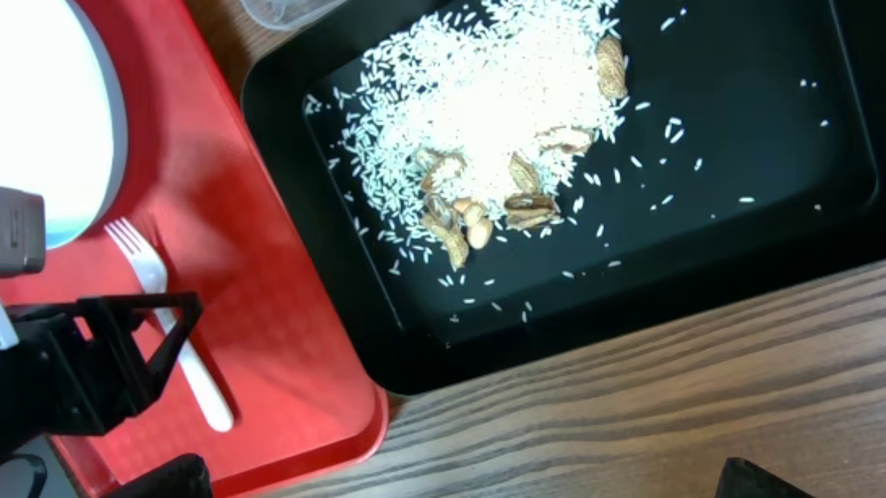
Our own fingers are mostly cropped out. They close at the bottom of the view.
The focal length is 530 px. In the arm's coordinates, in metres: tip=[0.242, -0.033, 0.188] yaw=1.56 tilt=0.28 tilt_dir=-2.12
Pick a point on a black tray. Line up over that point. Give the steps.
Black tray: pixel (851, 182)
Spot straight below the gripper: (553, 254)
Offset right in the image ≈ 0.130 m
Offset up in the image ≈ 0.041 m
Image right, in the arm's axes = (cos(yaw), sin(yaw)) = (cos(1.56), sin(1.56)) = (0.011, 1.000)
Image up, in the arm's axes = (-sin(yaw), cos(yaw)) = (-1.000, 0.011)
Move = offset right × image right + offset up × image up = 0.130 × (0.011, 1.000) + 0.041 × (-1.000, 0.011) = (-0.040, 0.130) m
Target = tip + move = (0.242, -0.033) + (-0.040, 0.130) = (0.202, 0.097) m
Distance to move = √((-0.040)² + 0.130²) = 0.136 m
Lined up already (within 0.02 m)? 0.136 ≥ 0.02, so no
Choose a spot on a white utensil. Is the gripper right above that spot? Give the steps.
White utensil: pixel (148, 265)
Spot straight below the gripper: (553, 254)
Offset right in the image ≈ -0.265 m
Offset up in the image ≈ -0.024 m
Image right, in the arm's axes = (cos(yaw), sin(yaw)) = (cos(1.56), sin(1.56)) = (0.011, 1.000)
Image up, in the arm's axes = (-sin(yaw), cos(yaw)) = (-1.000, 0.011)
Move = offset right × image right + offset up × image up = -0.265 × (0.011, 1.000) + (-0.024) × (-1.000, 0.011) = (0.021, -0.265) m
Target = tip + move = (0.242, -0.033) + (0.021, -0.265) = (0.263, -0.298) m
Distance to move = √(0.021² + (-0.265)²) = 0.266 m
Lined up (within 0.02 m)? 0.266 ≥ 0.02, so no
